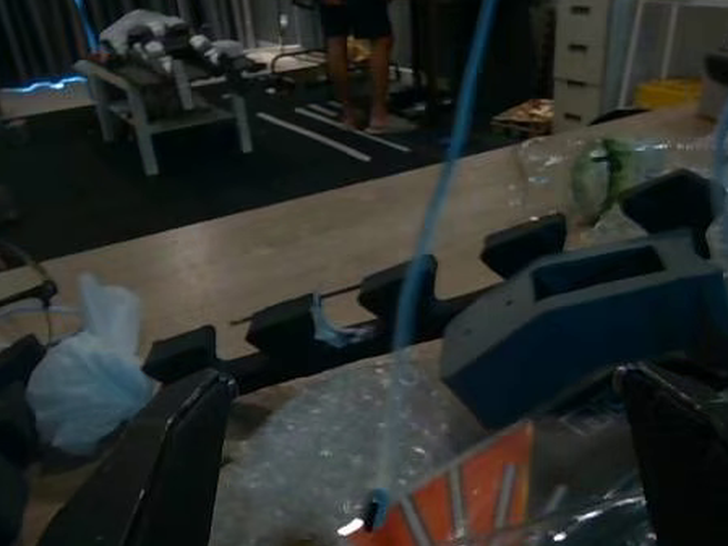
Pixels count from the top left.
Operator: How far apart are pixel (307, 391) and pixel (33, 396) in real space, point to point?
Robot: Close to 129 millimetres.
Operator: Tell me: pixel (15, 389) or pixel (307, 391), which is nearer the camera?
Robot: Pixel (307, 391) is nearer the lens.
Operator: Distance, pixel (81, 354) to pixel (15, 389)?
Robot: My estimate is 36 millimetres.
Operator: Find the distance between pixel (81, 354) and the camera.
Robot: It's about 301 millimetres away.
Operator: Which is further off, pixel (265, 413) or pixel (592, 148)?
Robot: Pixel (592, 148) is further away.
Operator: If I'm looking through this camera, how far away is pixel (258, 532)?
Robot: Looks like 203 millimetres.
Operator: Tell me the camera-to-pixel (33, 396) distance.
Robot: Pixel (33, 396) sits about 294 millimetres away.
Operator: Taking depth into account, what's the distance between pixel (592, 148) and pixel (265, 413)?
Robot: Roughly 318 millimetres.
